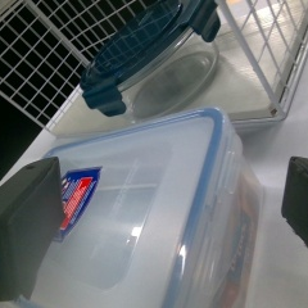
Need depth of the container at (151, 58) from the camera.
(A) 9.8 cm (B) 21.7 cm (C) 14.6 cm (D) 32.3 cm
(B) 21.7 cm
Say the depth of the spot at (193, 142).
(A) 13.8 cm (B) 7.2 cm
(A) 13.8 cm
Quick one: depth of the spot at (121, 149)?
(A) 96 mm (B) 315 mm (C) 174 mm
(C) 174 mm
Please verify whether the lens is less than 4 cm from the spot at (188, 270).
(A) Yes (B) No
(B) No
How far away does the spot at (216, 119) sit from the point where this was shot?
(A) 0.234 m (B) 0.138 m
(B) 0.138 m
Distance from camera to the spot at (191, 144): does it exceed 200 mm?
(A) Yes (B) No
(B) No
